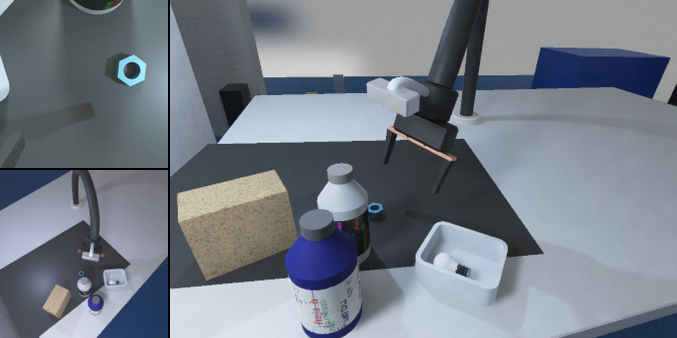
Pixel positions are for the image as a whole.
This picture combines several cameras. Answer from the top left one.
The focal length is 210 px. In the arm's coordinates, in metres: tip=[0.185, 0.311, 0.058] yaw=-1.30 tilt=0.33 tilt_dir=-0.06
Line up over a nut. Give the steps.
Nut: at (138, 72)
Spot straight below the gripper: (93, 114)
Gap right in the image ≈ 0.042 m
Gap up in the image ≈ 0.042 m
Image right, in the arm's axes = (cos(yaw), sin(yaw)) = (cos(-1.30), sin(-1.30)) = (0.267, -0.964)
Image up, in the arm's axes = (-sin(yaw), cos(yaw)) = (0.964, 0.267)
Move = gap right * image right + gap up * image up = 0.042 * (0.267, -0.964) + 0.042 * (0.964, 0.267) = (0.052, -0.029) m
Goal = tip + move = (0.185, 0.311) + (0.052, -0.029) = (0.237, 0.282) m
Length of the move = sqrt(0.052^2 + (-0.029)^2) = 0.060 m
Already lined up (within 0.02 m)? 0.060 >= 0.02, so no
